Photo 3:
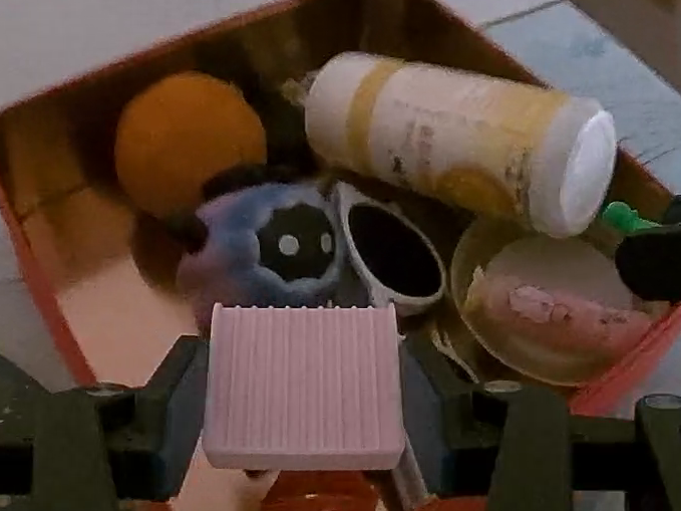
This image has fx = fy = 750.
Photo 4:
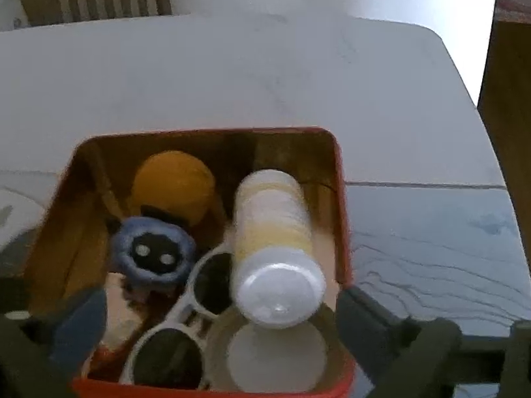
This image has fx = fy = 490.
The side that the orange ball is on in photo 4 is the left.
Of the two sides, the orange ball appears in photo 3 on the left.
